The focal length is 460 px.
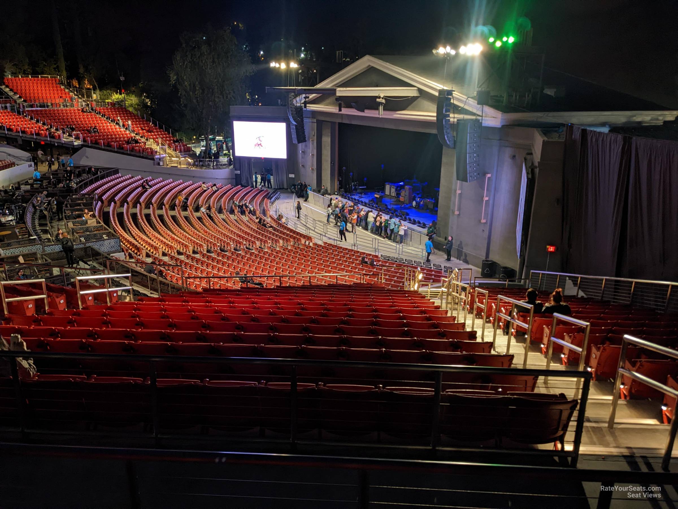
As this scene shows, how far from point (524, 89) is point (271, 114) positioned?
20.4m

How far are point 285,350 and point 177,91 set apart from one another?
43.7m

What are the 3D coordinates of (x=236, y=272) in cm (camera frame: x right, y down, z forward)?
(-340, 61, 1538)

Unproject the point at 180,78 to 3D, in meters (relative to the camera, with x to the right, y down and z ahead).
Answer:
(-12.33, -13.67, 35.84)

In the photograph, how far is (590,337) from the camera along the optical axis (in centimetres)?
570

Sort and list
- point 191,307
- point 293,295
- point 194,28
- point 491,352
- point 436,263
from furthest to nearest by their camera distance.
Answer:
point 194,28, point 436,263, point 293,295, point 191,307, point 491,352

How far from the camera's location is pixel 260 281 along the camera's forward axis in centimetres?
1460

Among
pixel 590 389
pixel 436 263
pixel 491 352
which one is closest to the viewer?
pixel 590 389

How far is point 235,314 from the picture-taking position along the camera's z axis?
6992 millimetres

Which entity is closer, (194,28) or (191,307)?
(191,307)

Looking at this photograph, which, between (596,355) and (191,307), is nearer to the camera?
(596,355)

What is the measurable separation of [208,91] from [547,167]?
29.6 meters

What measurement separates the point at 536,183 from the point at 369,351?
11130mm

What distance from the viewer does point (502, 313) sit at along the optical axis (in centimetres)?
655

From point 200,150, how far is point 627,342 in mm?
38802

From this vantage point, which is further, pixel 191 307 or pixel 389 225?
pixel 389 225

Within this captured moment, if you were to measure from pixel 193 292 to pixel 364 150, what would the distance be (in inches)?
919

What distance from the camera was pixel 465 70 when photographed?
2177 centimetres

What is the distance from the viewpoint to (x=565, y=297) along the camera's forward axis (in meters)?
10.1

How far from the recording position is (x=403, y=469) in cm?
240

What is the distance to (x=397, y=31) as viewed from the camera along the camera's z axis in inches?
1502

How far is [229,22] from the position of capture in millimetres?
45281

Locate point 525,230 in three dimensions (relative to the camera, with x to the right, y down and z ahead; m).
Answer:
(5.84, -0.76, 14.45)
